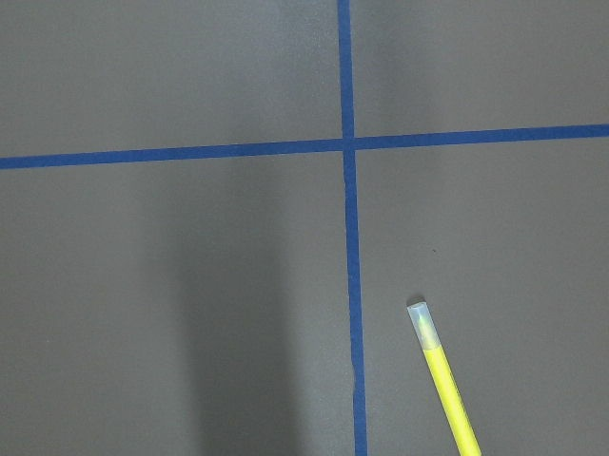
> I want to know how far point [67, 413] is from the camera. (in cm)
38.1 cm
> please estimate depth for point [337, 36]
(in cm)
36.4 cm
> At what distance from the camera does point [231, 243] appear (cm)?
37.1 cm
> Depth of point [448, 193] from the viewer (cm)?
35.8 cm
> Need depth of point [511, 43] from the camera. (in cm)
35.4 cm
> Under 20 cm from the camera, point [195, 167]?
no
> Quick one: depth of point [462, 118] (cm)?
35.7 cm
